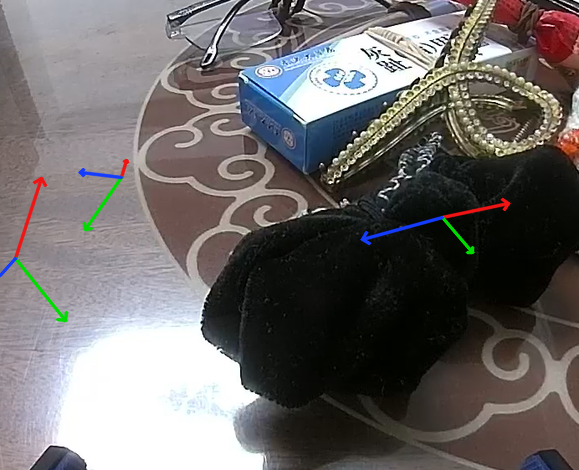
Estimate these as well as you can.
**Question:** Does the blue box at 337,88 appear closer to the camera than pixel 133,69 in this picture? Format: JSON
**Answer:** {"estimate": true}

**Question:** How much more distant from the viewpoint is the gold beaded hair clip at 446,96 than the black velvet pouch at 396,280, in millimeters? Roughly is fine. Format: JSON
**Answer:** {"estimate_mm": 61}

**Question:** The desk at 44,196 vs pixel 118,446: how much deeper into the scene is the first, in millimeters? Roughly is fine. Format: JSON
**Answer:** {"estimate_mm": 67}

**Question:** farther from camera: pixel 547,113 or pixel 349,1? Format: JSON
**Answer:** {"estimate": "pixel 349,1"}

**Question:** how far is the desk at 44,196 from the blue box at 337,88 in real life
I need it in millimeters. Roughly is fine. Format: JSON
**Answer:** {"estimate_mm": 119}

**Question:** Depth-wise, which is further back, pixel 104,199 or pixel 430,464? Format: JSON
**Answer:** {"estimate": "pixel 104,199"}

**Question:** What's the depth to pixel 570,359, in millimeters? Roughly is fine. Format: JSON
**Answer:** {"estimate_mm": 135}

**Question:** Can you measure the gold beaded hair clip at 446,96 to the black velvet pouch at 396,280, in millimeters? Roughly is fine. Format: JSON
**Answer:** {"estimate_mm": 90}

